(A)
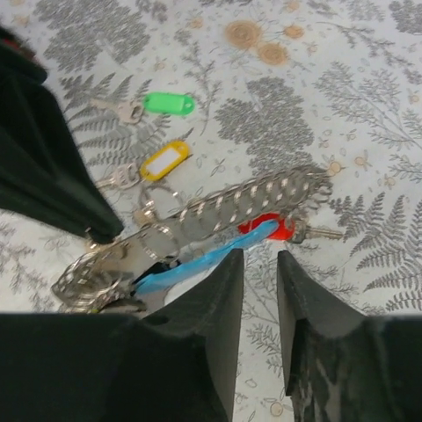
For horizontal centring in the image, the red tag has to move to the left.
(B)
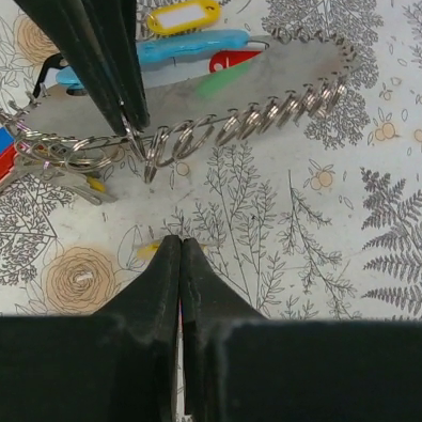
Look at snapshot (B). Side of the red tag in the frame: left.
